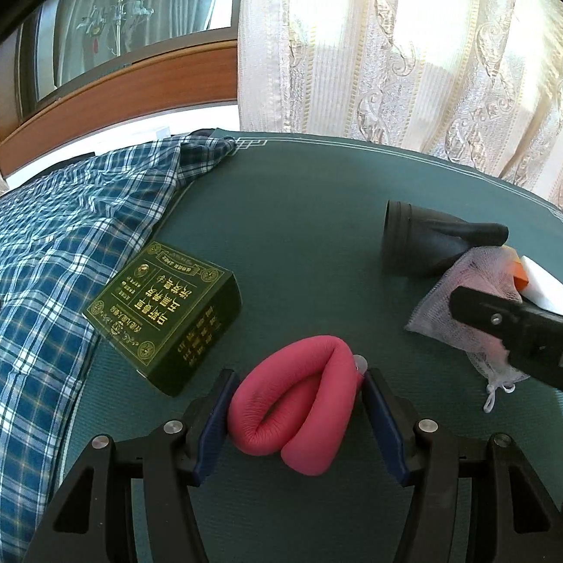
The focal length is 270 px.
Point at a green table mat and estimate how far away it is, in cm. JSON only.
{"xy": [292, 225], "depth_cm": 21.2}
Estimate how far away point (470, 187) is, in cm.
32.1
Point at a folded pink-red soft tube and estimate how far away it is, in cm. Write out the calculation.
Pixel: (297, 412)
Opposite edges: (244, 378), (350, 417)
Apparent size = sqrt((350 - 244)^2 + (417 - 378)^2) = 113 px
True size ≈ 4.3 cm
Depth = focal length * true size / apparent size = 270 * 4.3 / 113 = 10.3 cm
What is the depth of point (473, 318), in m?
0.11
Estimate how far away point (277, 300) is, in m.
0.16
